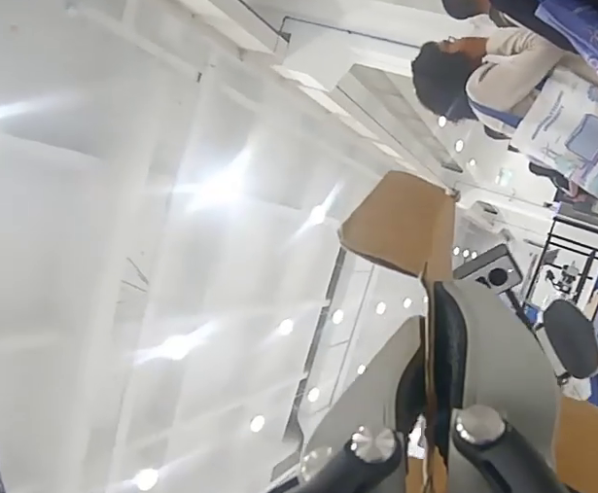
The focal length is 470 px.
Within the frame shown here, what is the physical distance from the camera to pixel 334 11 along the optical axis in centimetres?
478.1

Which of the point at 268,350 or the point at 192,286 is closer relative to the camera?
the point at 192,286

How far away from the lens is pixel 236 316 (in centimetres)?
554.1

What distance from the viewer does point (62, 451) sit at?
4.267 metres

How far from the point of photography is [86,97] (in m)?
4.196

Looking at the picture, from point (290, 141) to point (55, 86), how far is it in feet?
8.214

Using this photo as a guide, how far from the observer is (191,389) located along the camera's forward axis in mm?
5218

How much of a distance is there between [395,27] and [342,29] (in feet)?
1.734

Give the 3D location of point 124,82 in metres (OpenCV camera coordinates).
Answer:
(-1.361, -1.356, 4.400)

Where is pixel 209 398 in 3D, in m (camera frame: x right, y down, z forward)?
(-0.940, 1.665, 5.413)

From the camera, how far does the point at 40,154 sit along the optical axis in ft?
13.182

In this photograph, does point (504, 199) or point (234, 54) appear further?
point (504, 199)

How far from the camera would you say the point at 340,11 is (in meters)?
4.750

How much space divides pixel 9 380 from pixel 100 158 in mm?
1884

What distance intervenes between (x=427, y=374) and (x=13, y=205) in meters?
4.336

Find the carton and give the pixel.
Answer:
(404, 228)

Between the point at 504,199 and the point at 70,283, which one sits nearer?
the point at 70,283

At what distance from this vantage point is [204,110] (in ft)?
16.281
